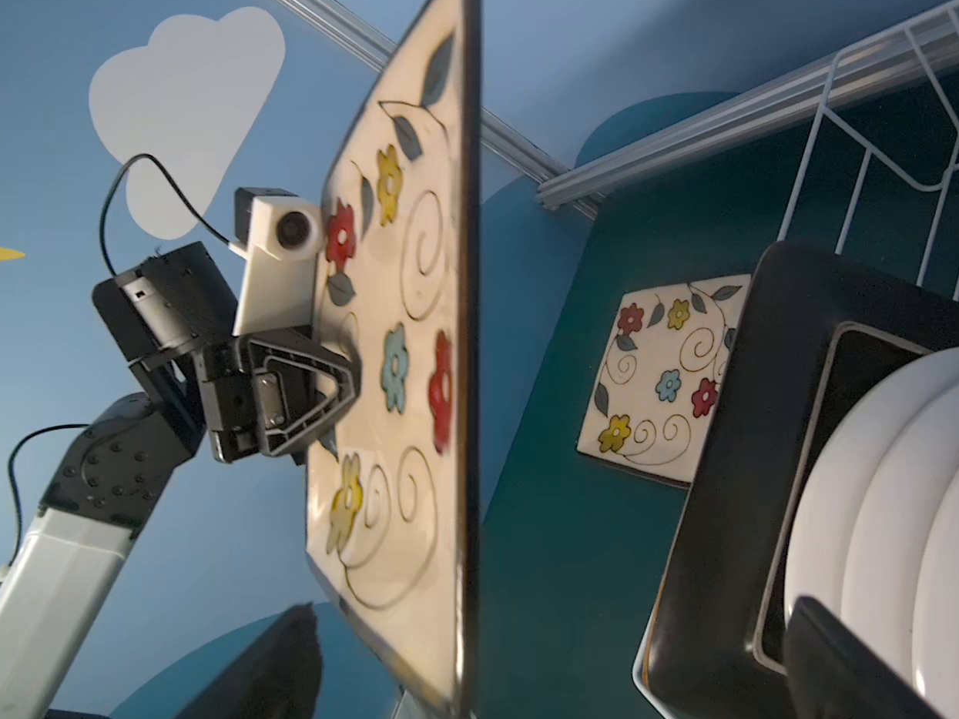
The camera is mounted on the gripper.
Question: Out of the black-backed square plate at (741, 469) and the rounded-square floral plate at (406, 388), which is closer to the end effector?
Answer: the rounded-square floral plate

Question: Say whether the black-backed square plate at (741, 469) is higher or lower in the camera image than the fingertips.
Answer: higher

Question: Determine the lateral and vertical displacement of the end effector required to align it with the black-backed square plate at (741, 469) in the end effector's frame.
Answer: right: 0.088 m, then down: 0.061 m

